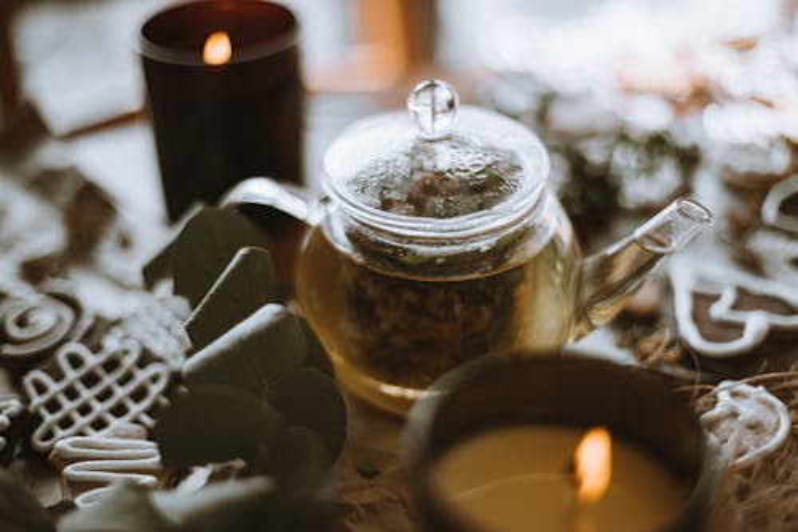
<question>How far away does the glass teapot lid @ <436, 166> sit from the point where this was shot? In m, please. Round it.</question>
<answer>Its depth is about 0.51 m.</answer>
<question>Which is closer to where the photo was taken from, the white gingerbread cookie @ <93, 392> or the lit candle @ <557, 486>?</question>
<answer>The lit candle sits closer.</answer>
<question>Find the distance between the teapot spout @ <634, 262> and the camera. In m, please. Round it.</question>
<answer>It's 0.53 m away.</answer>
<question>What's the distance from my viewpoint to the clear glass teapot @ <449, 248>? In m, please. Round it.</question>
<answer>It's roughly 0.50 m from the lens.</answer>
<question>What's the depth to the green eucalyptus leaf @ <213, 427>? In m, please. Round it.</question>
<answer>Its depth is about 0.46 m.</answer>
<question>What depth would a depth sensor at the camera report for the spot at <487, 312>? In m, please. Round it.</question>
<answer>The depth is 0.50 m.</answer>
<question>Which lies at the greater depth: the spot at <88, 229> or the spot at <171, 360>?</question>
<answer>It's the spot at <88, 229>.</answer>
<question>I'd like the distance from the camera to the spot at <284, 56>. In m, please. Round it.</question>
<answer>Somewhere near 0.62 m.</answer>
